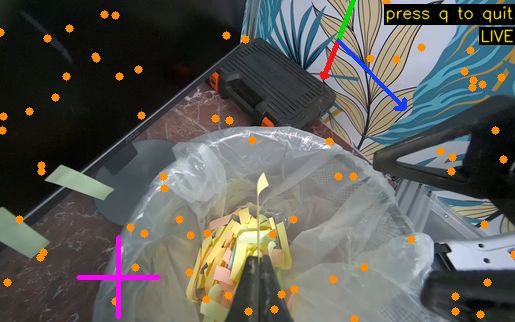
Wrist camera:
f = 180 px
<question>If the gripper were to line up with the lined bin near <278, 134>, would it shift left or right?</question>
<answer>Looks like right.</answer>
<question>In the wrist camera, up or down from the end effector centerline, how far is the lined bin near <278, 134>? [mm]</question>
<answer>27 millimeters up in the wrist view.</answer>
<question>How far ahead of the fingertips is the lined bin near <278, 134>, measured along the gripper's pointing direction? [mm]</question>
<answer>I'd say 112 millimeters.</answer>
